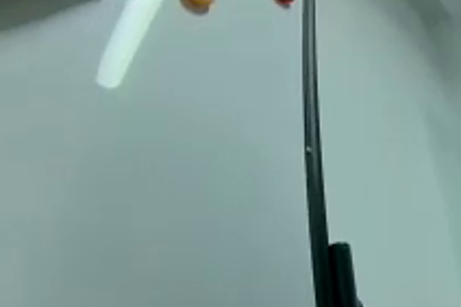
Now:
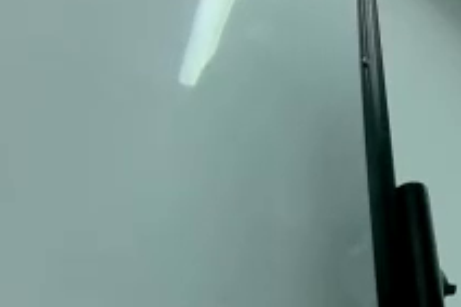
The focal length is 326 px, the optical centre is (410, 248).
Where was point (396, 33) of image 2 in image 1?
[347, 44]
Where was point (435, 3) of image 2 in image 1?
[387, 12]
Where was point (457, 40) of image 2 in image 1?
[407, 49]
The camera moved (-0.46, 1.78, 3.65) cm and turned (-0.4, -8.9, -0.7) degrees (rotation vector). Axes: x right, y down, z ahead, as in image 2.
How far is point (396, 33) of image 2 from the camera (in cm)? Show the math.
Same point in image 1: (347, 44)
Lens distortion: too large to triangulate
Depth ≈ 107.9 cm
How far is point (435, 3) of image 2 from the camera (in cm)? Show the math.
Same point in image 1: (387, 12)
Lens distortion: too large to triangulate
Depth ≈ 157.1 cm
